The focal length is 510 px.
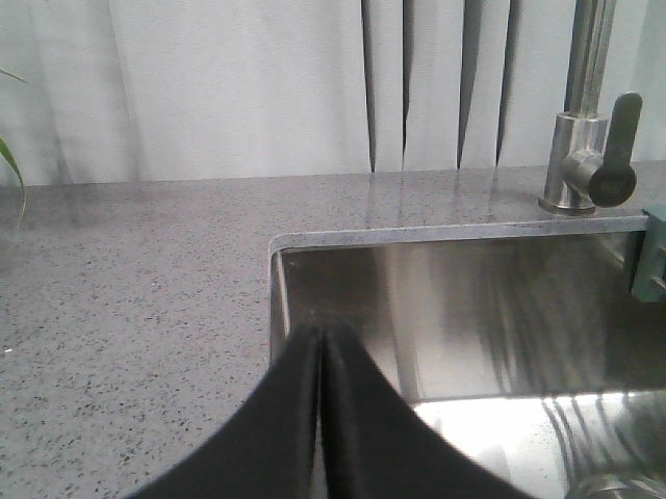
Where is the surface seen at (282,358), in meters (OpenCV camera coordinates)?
(-0.007, 0.024, 0.097)

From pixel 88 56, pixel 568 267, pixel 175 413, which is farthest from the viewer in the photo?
pixel 88 56

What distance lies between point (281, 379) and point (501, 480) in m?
0.039

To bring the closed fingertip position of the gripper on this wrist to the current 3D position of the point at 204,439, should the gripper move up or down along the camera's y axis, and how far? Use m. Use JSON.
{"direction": "down", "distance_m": 0.073}

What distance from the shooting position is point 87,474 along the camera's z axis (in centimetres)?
23.8

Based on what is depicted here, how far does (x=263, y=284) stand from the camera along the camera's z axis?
0.396m

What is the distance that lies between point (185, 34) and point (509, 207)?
0.397 m

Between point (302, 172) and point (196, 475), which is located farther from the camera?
point (302, 172)

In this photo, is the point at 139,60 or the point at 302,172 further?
the point at 302,172

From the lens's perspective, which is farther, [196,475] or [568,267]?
[568,267]

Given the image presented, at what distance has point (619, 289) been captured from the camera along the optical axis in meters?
0.523

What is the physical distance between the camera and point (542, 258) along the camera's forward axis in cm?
50.5

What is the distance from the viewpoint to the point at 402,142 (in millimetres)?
639

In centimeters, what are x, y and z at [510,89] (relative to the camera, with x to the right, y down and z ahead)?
(22.4, -16.7, 61.3)

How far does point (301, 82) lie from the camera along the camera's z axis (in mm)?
603

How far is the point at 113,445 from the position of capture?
9.95 inches

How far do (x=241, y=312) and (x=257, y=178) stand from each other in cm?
30.3

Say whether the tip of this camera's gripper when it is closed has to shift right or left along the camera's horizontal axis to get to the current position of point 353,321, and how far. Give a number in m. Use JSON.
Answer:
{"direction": "right", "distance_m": 0.031}

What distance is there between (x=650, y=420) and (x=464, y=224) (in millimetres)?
281

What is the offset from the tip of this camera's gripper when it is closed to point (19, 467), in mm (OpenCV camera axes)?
(-141, 80, 121)

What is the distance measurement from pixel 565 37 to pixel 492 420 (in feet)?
1.417

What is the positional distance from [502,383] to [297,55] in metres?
0.427

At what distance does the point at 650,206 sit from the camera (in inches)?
20.24

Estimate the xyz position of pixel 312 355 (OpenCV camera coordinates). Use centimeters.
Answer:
(-0.2, 2.4, 9.8)

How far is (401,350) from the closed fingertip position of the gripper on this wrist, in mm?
423

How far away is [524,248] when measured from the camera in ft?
1.641

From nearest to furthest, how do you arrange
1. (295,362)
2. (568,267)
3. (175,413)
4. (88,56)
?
(295,362) → (175,413) → (568,267) → (88,56)
